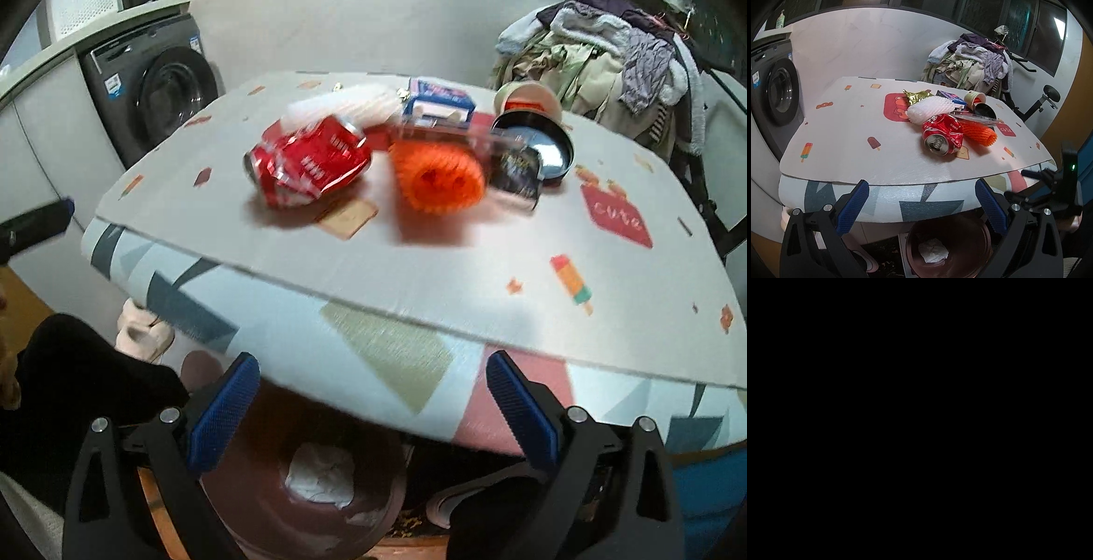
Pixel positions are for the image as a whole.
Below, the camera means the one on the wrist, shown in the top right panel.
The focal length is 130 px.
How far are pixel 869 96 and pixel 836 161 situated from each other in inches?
10.70

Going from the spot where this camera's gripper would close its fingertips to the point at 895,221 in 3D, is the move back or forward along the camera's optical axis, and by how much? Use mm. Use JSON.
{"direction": "forward", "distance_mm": 54}

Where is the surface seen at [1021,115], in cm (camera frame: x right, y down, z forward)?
(99.7, -26.1, 101.2)

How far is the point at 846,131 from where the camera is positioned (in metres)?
0.276

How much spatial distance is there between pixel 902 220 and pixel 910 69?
1.270 metres

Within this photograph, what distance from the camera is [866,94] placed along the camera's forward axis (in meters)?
0.415

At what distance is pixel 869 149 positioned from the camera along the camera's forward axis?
0.847 ft

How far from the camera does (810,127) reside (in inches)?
10.00

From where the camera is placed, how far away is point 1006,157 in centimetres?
33.0

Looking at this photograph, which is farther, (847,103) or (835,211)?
(847,103)

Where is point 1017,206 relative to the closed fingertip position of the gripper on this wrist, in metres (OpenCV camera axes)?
(0.065, 0.008, -0.068)

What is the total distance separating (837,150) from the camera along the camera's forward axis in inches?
9.24

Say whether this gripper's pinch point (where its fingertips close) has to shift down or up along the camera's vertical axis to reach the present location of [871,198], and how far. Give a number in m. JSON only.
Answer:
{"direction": "down", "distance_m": 0.058}

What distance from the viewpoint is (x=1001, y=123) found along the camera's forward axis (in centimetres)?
47.9

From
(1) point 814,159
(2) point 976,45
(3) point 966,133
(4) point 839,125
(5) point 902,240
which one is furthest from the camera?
(2) point 976,45

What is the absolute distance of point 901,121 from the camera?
0.345 metres

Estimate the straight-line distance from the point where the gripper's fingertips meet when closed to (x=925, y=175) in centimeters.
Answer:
11.7

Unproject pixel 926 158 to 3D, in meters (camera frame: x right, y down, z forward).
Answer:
(0.012, 0.034, 0.274)

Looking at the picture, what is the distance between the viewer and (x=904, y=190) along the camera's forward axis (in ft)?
0.706

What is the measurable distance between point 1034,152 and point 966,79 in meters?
0.687

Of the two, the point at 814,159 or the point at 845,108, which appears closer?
the point at 814,159

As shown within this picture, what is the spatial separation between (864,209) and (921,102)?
27.6 centimetres

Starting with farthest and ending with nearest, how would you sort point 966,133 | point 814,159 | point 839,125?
point 966,133, point 839,125, point 814,159

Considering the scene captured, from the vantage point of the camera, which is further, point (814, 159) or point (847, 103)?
point (847, 103)

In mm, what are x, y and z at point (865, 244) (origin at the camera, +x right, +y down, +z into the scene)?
(-266, 488, 447)

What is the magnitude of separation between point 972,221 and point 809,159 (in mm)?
490

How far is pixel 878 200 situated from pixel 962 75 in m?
0.945
